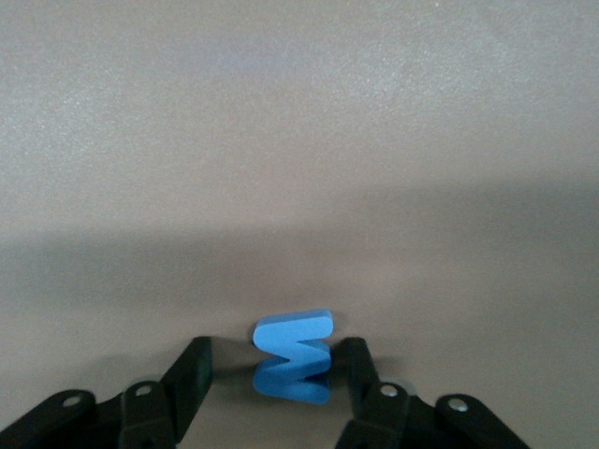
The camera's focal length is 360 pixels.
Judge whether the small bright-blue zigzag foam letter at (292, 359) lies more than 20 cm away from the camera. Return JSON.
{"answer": false}

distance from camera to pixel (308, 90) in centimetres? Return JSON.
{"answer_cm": 13.5}

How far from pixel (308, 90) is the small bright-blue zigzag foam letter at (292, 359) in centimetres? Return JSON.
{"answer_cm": 10.4}

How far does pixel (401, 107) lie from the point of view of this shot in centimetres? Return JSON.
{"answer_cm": 13.6}

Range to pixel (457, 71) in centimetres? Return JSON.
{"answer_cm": 13.4}

